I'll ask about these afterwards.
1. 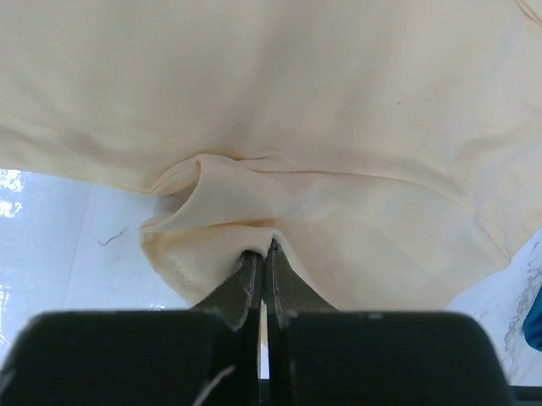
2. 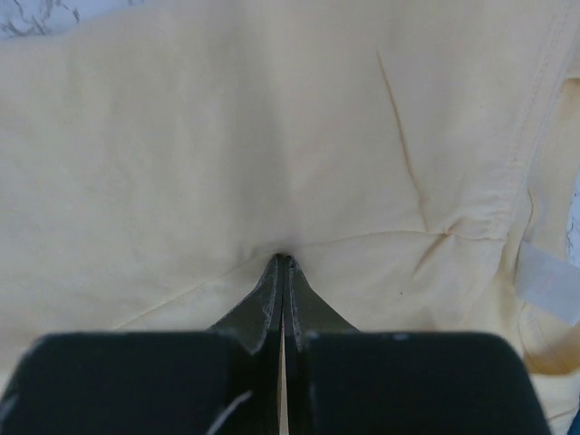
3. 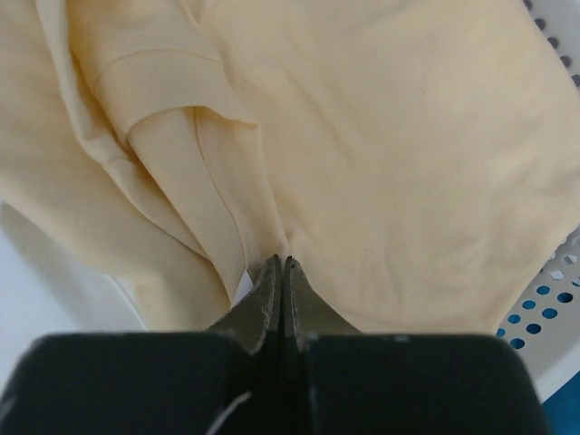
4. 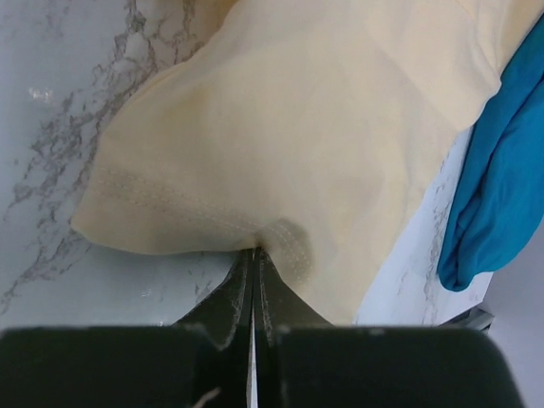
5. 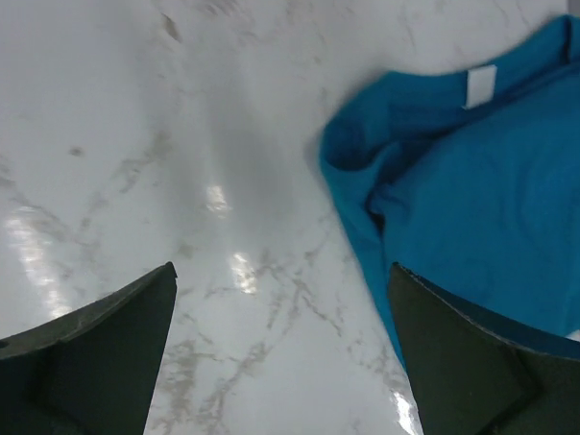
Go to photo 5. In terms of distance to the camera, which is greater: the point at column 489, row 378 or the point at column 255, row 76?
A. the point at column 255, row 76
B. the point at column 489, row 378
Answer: A
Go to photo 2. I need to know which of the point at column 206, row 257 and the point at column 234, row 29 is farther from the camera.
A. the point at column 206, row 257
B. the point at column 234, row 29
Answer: A
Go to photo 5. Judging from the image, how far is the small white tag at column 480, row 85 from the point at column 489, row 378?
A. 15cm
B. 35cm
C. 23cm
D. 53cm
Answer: C
